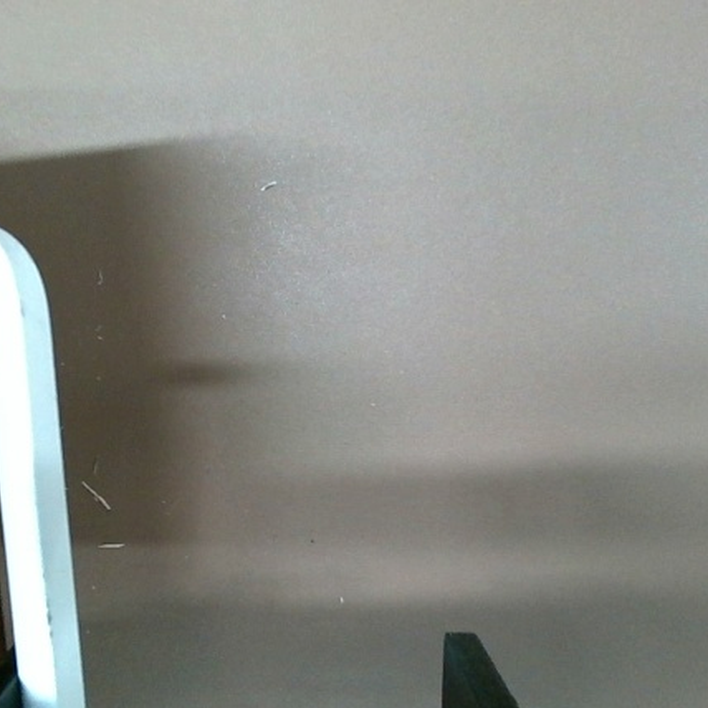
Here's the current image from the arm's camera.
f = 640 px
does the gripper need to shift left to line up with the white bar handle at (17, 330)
yes

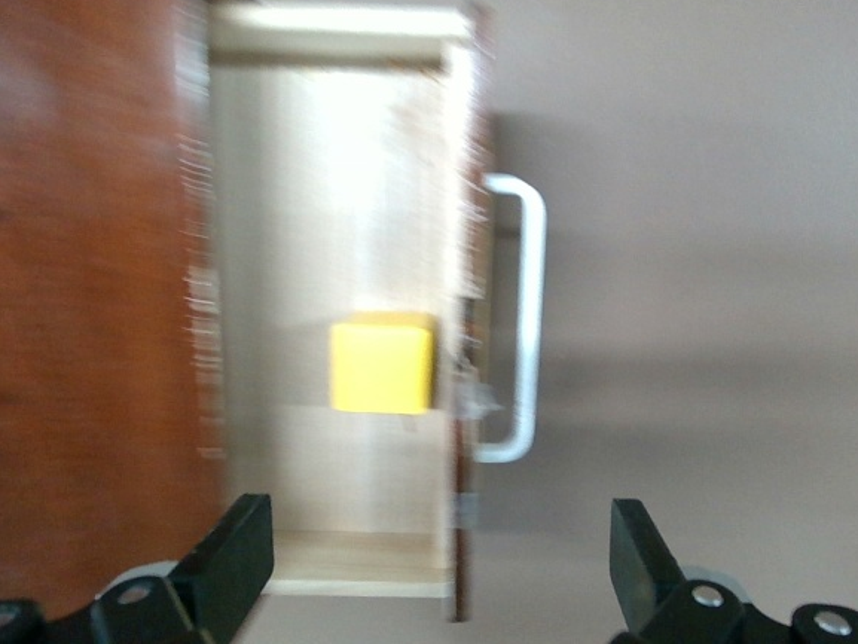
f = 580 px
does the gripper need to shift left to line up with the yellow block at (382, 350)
yes

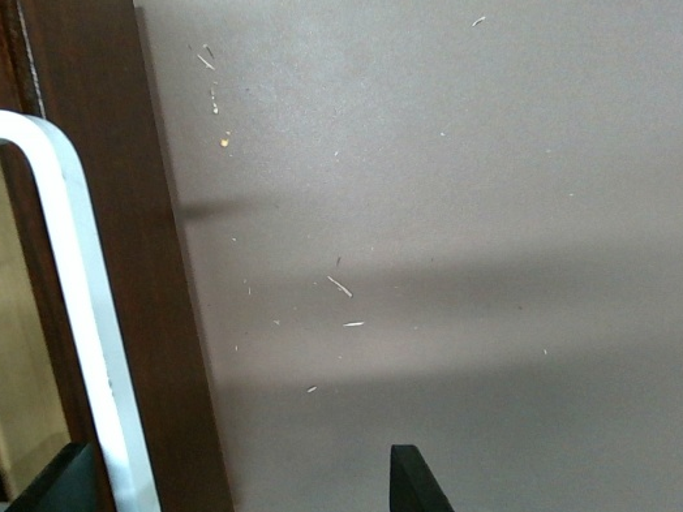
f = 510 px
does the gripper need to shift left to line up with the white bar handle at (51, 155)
yes

